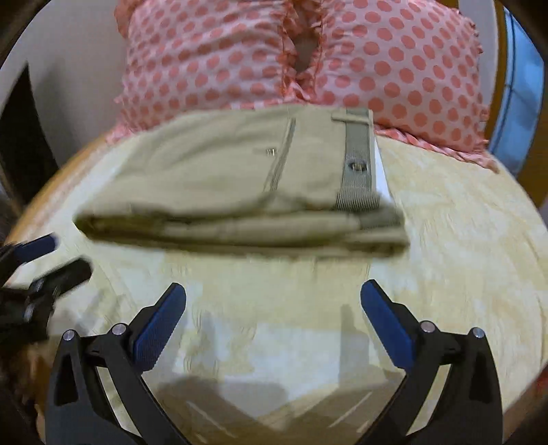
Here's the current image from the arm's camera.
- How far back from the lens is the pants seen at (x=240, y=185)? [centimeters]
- around 17 cm
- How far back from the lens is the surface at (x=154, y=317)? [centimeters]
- around 7 cm
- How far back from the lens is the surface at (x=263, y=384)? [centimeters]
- around 9 cm
